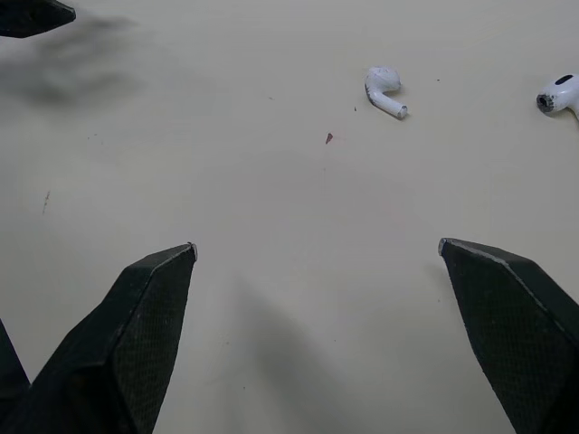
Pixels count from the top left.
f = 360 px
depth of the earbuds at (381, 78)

The camera is separated from the earbuds at (381, 78) by 18.9 centimetres.

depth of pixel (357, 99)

The camera is separated from pixel (357, 99) by 19.5 centimetres.

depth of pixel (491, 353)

The camera is separated from pixel (491, 353) by 7.7 centimetres.

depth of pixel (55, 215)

The camera is separated from pixel (55, 215) by 18.0 centimetres.

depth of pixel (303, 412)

The camera is separated from pixel (303, 412) by 10.8 centimetres.

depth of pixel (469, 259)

The camera is separated from pixel (469, 259) by 8.7 centimetres.

